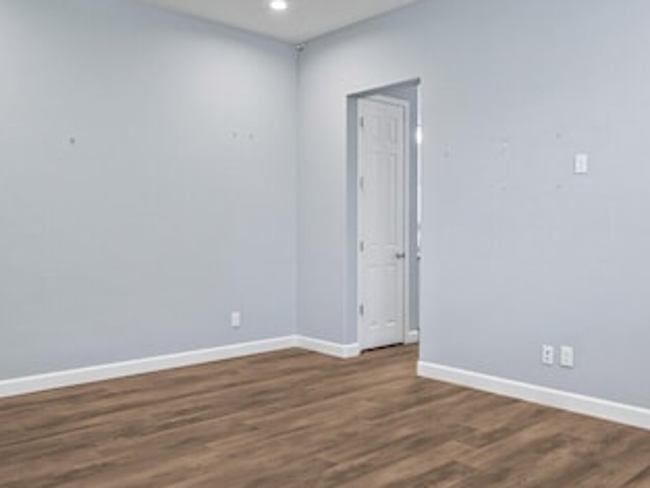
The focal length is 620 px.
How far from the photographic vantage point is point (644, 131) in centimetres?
369

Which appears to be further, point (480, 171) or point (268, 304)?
point (268, 304)

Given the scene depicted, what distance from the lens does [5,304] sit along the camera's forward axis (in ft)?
15.0

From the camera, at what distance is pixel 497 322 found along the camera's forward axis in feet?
14.8

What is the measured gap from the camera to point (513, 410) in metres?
4.08

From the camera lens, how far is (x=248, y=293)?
19.7ft

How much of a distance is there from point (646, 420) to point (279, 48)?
15.2 feet

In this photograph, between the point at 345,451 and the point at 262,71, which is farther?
the point at 262,71

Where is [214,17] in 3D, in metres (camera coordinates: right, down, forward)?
(-0.97, -2.03, 5.57)

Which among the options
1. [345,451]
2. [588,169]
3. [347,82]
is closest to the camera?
[345,451]

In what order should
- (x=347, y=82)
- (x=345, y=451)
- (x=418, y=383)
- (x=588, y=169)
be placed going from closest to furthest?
(x=345, y=451) < (x=588, y=169) < (x=418, y=383) < (x=347, y=82)

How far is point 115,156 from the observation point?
5.12m

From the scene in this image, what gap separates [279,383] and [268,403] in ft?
1.87

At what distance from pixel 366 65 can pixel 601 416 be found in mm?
3507

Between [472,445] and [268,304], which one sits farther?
[268,304]

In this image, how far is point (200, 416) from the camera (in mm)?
4071

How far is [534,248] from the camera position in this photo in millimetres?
4270

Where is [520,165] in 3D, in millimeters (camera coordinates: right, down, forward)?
(1412, -569, 4356)

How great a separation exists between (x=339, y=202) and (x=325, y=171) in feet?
1.22

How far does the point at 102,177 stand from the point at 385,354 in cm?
301

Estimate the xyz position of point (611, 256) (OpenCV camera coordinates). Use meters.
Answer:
(1.84, 0.08, 3.85)

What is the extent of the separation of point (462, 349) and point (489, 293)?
0.52 m

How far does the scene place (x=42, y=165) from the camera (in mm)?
4748
